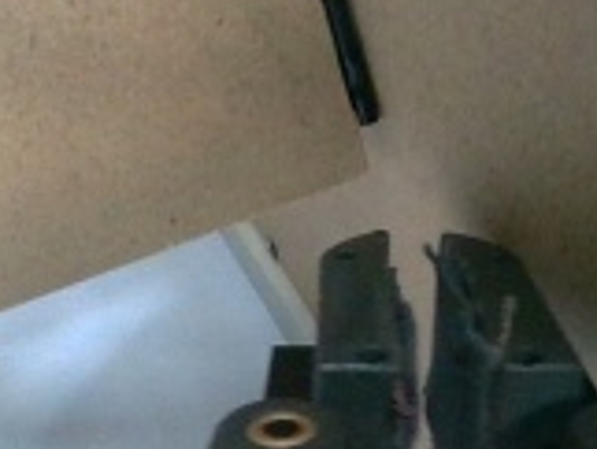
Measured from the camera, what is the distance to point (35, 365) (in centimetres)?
19.9

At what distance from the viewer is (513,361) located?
0.08 metres

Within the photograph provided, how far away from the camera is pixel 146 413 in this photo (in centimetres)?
20.0

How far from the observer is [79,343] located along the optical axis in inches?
8.15

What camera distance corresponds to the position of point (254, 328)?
227mm

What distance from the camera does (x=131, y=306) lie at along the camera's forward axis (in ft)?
0.72

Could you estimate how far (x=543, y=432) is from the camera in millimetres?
75

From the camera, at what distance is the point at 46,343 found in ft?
0.67

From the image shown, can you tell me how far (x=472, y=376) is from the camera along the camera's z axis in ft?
0.26
